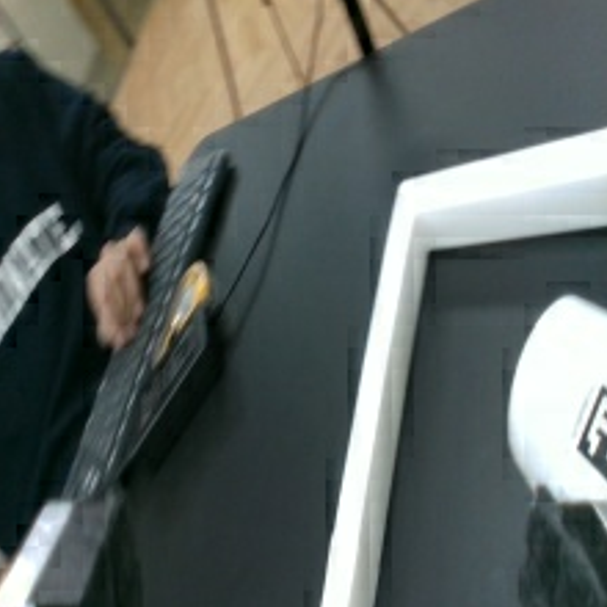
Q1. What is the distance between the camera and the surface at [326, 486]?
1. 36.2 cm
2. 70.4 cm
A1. 1.

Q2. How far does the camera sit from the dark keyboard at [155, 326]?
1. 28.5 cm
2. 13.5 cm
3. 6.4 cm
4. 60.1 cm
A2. 4.

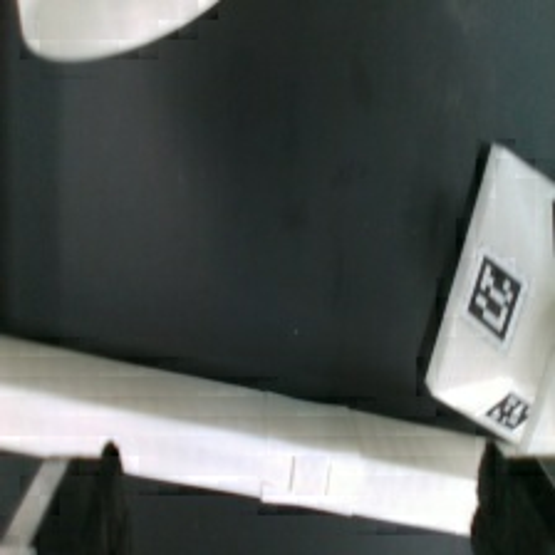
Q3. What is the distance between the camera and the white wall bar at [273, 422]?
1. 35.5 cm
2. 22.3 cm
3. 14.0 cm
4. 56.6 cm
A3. 2.

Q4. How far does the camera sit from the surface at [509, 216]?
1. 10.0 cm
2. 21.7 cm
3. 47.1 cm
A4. 2.

